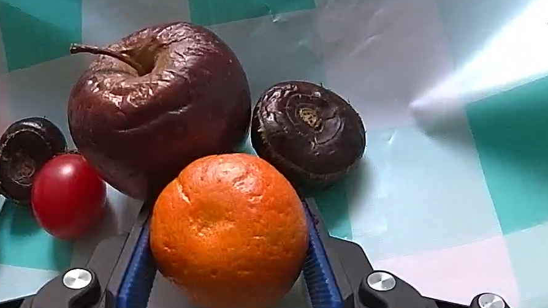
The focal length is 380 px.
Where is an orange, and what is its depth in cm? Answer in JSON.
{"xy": [228, 224], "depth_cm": 9.0}
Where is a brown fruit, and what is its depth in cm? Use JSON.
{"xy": [160, 100], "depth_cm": 10.9}
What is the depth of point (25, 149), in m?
0.153
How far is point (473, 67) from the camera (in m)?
0.131
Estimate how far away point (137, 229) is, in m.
0.100
